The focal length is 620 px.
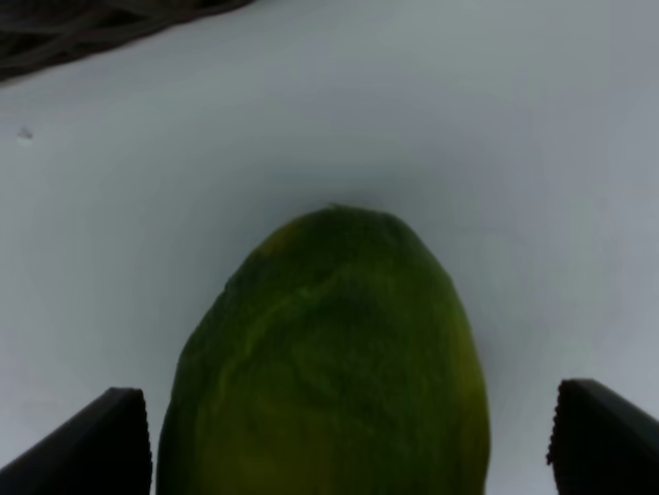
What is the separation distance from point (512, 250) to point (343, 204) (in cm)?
3.7

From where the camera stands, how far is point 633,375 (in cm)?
13.5

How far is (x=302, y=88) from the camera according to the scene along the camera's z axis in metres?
0.13

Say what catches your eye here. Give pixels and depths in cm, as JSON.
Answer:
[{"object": "green fruit", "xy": [330, 361], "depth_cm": 9.8}]

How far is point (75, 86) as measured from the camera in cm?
12.9

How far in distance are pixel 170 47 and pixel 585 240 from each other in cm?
9.5

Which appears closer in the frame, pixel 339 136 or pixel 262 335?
pixel 262 335

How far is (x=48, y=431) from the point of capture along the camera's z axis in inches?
5.19

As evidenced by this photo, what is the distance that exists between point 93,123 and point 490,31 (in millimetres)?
84

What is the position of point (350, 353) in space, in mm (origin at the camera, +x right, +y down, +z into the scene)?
(2, 16, 99)

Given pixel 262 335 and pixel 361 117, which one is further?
pixel 361 117

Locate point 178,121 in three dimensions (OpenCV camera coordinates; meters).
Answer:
(-0.032, -0.027, 0.129)

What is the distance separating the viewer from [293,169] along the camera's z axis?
130 mm

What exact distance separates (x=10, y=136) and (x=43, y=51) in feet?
0.06

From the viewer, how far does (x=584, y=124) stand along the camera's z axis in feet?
0.43

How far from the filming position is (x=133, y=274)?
130 mm

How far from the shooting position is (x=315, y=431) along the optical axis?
9.4 centimetres
